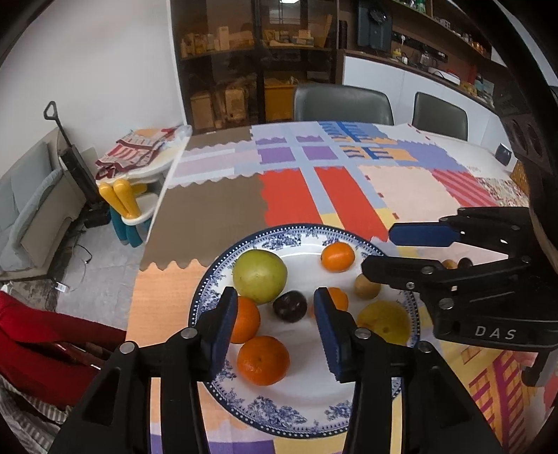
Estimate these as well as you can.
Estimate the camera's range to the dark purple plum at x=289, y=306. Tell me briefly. Roughly 17.2 centimeters.
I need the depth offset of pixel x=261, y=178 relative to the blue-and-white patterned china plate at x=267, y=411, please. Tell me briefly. Roughly 23.1 centimeters farther from the camera.
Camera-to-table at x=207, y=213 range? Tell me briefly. Looks like 29.2 centimeters.
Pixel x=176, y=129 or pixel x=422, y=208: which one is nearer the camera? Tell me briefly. Pixel x=422, y=208, I think.
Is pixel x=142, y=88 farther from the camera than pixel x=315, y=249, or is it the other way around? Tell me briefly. The farther one is pixel x=142, y=88.
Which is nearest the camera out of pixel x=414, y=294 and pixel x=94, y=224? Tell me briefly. Should be pixel x=414, y=294.
